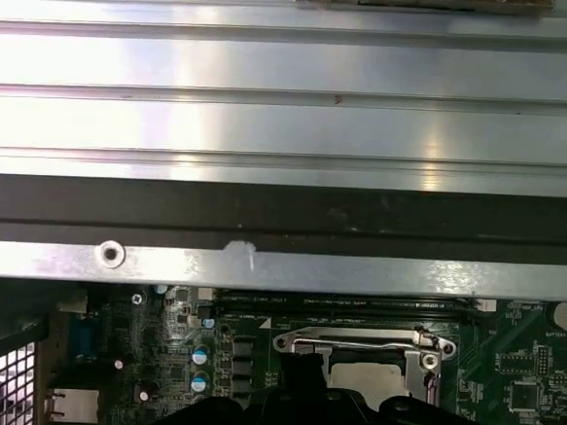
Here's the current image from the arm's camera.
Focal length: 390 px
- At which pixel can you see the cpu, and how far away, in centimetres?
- (382,379), 20.6 cm
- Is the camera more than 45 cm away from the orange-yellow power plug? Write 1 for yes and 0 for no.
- This photo doesn't show any orange-yellow power plug.
